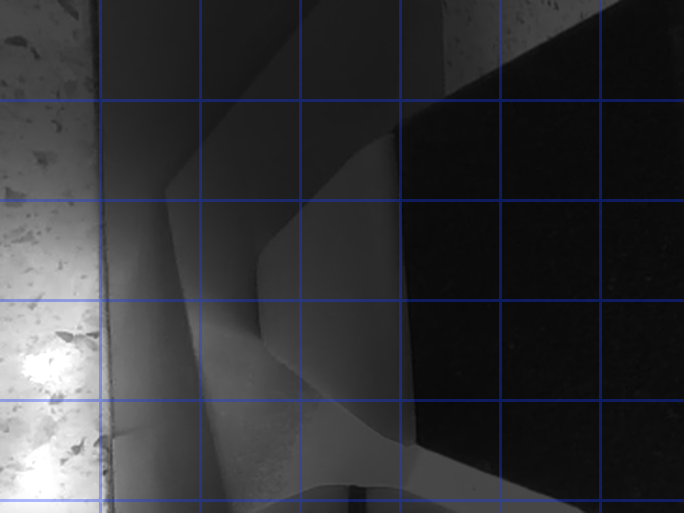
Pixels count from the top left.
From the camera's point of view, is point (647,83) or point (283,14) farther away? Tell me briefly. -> point (283,14)
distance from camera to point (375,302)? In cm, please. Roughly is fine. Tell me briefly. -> That's 9 cm.
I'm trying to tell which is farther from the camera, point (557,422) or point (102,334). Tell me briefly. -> That would be point (102,334).
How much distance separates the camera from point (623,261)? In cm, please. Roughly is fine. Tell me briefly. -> The camera is 7 cm from point (623,261).
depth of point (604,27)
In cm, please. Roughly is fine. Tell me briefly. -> About 7 cm from the camera.
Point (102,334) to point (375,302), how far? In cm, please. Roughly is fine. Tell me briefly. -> Somewhere around 5 cm.
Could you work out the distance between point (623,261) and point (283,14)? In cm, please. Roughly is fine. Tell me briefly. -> Looks like 9 cm.
